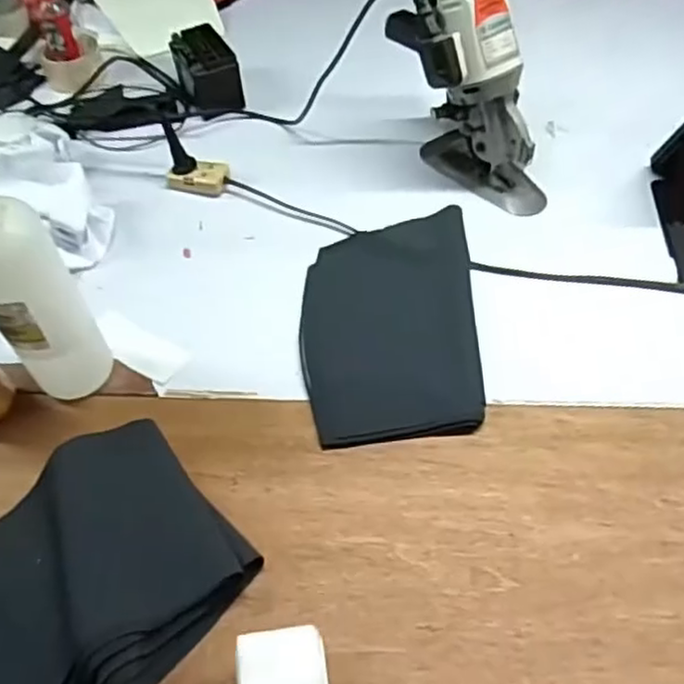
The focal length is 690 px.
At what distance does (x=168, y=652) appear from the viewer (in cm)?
53.3

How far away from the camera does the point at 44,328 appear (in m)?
0.627

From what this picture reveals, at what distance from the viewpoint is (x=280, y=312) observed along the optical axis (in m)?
0.786

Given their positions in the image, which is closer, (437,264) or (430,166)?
(437,264)

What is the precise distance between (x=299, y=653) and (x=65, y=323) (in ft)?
1.214

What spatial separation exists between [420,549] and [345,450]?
0.121 meters

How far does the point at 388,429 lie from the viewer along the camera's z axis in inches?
26.32

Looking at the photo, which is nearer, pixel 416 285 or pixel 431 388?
pixel 431 388

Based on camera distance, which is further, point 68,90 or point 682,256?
point 68,90

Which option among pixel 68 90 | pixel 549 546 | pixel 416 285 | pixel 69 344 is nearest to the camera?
pixel 549 546

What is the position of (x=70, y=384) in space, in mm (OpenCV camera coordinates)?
(-273, 42, 691)

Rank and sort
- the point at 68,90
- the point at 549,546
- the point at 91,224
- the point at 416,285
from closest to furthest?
1. the point at 549,546
2. the point at 416,285
3. the point at 91,224
4. the point at 68,90

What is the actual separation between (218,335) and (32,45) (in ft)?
2.505

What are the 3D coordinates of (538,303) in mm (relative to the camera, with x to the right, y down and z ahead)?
(220, -43, 769)

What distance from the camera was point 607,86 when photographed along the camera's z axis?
1.035m

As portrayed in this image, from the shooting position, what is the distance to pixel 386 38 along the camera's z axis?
94.0cm

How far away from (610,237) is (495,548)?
1.406 ft

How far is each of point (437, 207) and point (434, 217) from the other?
1.37 inches

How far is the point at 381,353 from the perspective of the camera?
717 millimetres

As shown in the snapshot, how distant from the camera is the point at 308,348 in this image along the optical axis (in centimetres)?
73.9

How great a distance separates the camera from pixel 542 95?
1.020 metres

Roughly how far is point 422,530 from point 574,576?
12.9 centimetres

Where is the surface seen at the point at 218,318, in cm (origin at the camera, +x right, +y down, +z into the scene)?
(-14.4, -2.7, 79.7)
